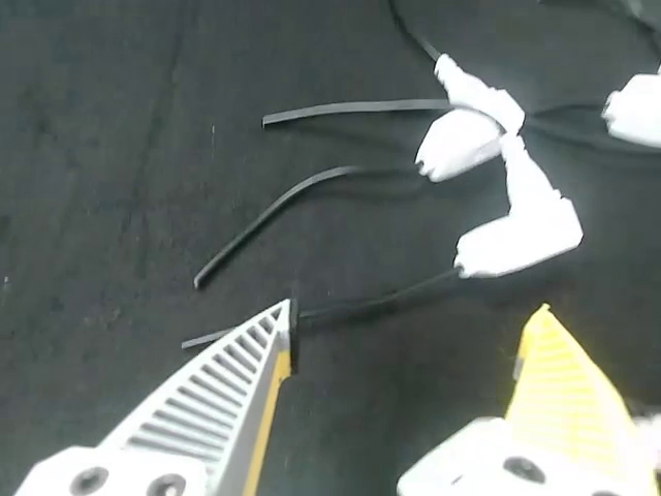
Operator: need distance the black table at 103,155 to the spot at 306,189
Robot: 9.7 centimetres.
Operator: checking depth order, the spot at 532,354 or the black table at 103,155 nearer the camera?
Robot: The spot at 532,354.
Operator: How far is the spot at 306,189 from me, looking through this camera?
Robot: 23.2 centimetres.
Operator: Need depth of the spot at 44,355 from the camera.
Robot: 18.9 centimetres.
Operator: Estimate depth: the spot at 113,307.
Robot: 19.9 centimetres.
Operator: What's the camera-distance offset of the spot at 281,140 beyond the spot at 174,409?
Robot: 15.2 centimetres.
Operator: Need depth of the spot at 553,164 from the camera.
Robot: 25.8 centimetres.
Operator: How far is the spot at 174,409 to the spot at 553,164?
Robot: 24.2 centimetres.
